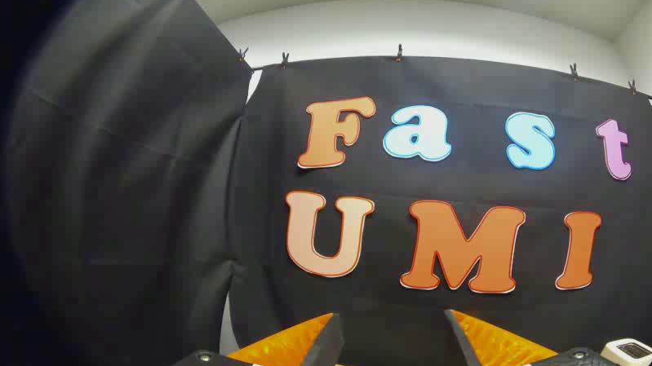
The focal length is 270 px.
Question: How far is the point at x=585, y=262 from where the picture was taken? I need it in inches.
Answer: ~13.6 in

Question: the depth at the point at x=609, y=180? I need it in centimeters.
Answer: ~35.5 cm

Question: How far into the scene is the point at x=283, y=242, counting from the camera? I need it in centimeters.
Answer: ~64.2 cm

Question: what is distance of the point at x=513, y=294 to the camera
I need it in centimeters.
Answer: ~40.5 cm

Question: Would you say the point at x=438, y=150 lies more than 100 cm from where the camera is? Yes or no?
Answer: No

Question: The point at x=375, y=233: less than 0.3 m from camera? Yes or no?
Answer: No

